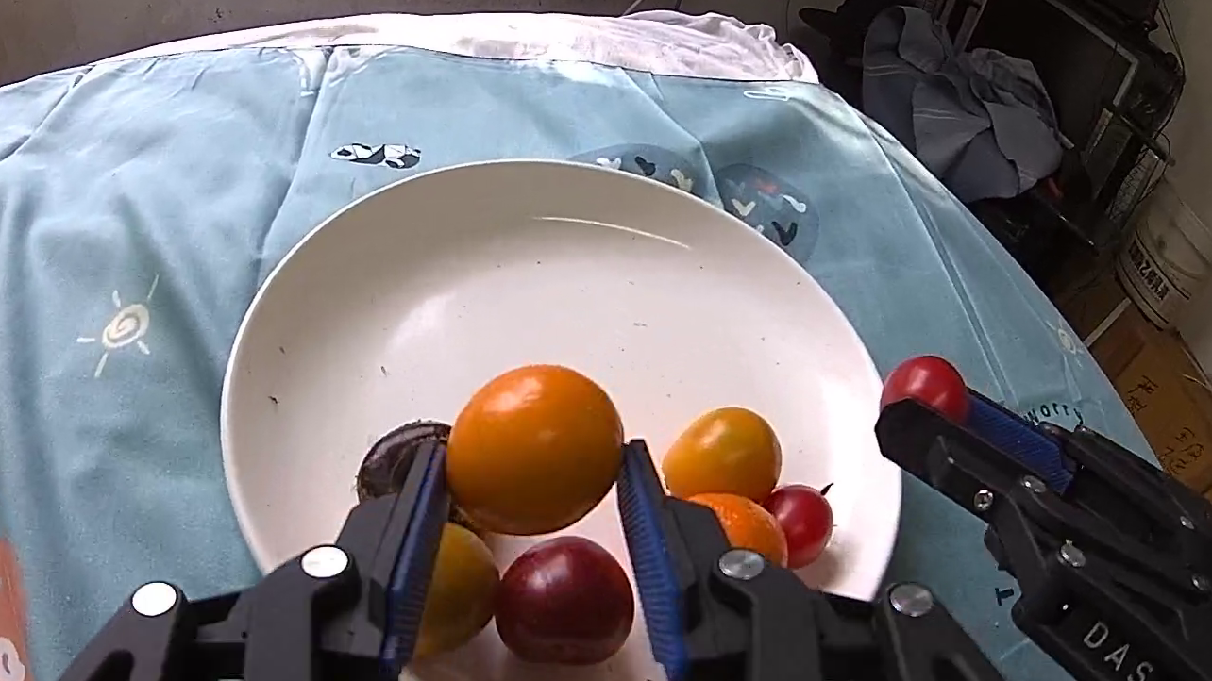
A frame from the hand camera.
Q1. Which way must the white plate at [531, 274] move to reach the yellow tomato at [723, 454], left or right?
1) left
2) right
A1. 2

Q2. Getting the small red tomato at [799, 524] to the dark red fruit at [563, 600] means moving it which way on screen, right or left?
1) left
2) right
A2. 1

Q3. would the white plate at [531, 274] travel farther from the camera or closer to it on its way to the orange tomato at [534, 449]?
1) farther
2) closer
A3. 2

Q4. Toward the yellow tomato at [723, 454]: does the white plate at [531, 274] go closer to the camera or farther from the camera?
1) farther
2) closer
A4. 2

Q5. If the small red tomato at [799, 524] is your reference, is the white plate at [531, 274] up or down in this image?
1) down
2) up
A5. 2

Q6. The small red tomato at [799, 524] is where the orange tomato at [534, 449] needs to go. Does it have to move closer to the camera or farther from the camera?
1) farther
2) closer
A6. 1

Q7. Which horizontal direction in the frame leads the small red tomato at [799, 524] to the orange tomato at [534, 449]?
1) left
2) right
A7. 1

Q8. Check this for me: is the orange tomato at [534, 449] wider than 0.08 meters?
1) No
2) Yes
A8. 1

